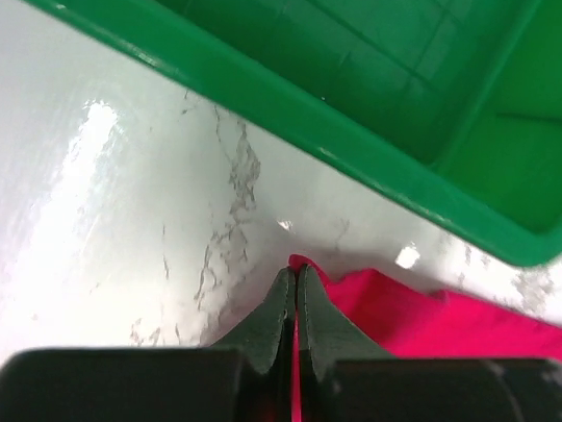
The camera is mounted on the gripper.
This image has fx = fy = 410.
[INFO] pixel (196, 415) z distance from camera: 30 mm
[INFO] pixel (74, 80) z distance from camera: 134 mm
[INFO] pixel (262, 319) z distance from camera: 94 mm
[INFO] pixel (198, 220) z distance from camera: 155 mm
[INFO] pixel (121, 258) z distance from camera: 152 mm
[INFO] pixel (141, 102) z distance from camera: 140 mm
